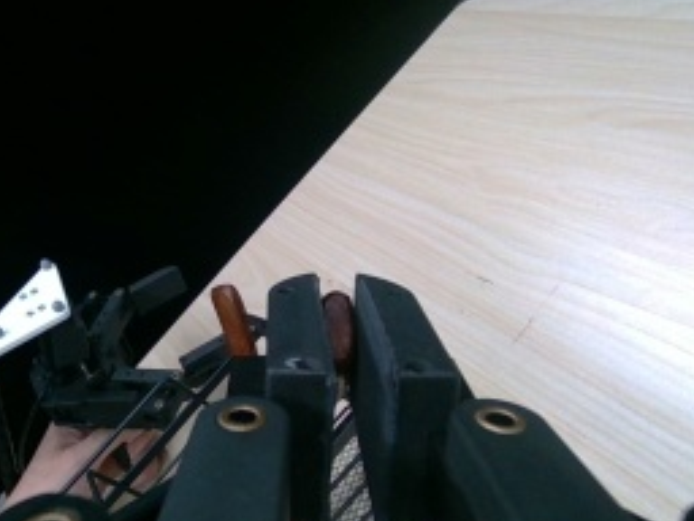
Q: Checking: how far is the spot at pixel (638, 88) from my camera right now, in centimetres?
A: 43.2 cm
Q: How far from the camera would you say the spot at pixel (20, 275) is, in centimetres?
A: 100.7 cm
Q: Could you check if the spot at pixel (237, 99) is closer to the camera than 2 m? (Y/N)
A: Y
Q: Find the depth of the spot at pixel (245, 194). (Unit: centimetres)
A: 127.3 cm
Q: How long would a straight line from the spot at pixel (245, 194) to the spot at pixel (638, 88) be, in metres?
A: 0.941 m
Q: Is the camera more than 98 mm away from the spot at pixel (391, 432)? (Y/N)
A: N
